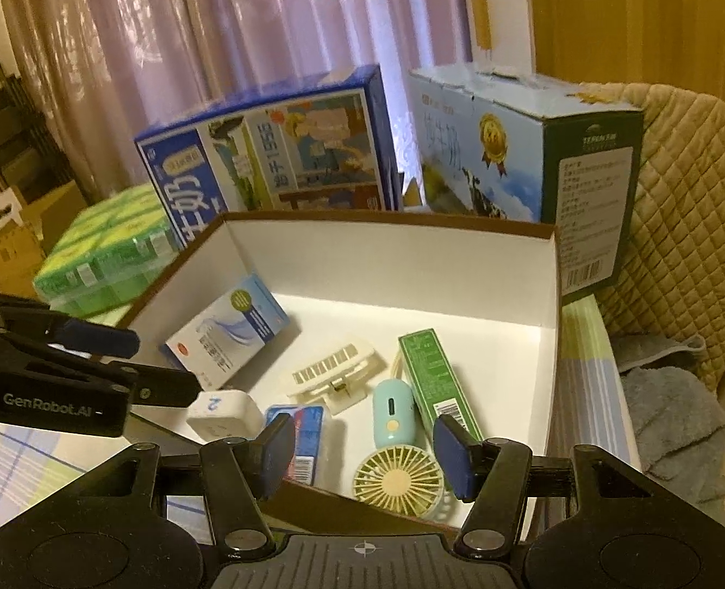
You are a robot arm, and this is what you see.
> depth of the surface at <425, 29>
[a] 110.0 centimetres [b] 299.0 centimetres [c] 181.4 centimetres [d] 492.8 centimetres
a
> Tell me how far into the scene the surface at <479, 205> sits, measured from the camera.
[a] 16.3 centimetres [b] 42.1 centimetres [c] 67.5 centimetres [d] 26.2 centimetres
b
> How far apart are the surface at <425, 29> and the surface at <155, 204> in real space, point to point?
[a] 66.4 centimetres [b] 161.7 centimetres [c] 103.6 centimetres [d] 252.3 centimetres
c
